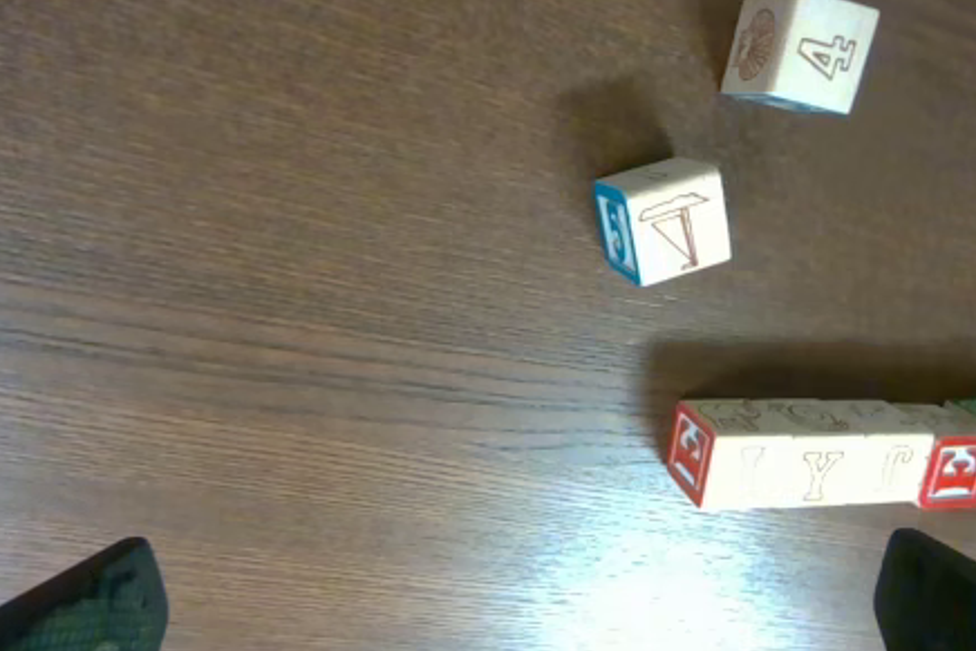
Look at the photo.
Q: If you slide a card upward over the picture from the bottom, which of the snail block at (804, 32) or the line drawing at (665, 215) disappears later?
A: The snail block.
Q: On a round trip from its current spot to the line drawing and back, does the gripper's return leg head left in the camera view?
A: Yes.
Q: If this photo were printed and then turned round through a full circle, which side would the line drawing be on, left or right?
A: Right.
